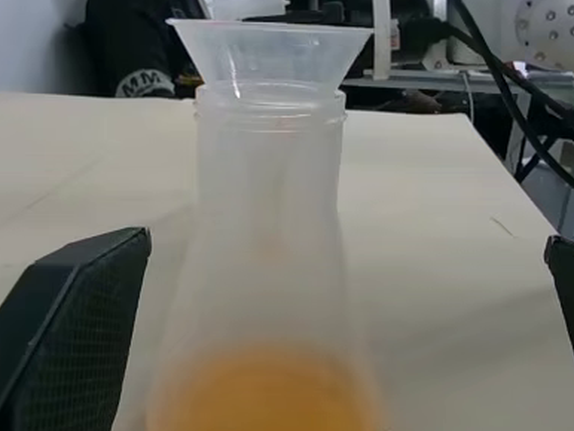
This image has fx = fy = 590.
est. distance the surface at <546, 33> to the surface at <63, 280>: 0.322 m
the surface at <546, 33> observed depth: 0.321 m
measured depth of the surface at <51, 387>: 0.065 m
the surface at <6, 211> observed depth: 0.423 m
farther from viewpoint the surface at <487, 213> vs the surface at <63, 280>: the surface at <487, 213>
